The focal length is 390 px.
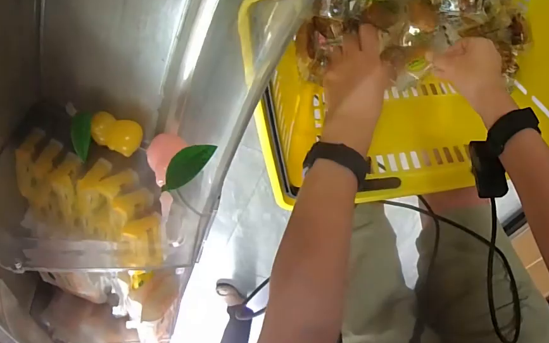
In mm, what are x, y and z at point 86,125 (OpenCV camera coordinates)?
(-205, -40, 379)

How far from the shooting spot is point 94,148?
15.73 inches

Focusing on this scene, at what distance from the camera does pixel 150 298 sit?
1.545 ft

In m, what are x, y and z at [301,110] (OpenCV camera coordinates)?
(0.038, -0.087, 0.560)

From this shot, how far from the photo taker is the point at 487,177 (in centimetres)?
36.0

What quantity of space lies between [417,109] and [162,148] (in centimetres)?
37.7

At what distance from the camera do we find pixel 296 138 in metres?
0.528

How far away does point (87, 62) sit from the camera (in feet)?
1.199

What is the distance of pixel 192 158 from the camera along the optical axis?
32.3cm

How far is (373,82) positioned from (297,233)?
0.644 ft

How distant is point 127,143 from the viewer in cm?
39.6

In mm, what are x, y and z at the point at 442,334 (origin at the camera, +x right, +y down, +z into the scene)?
(187, 205, 413)

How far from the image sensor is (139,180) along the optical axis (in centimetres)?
41.0

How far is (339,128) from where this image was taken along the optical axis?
1.371 feet
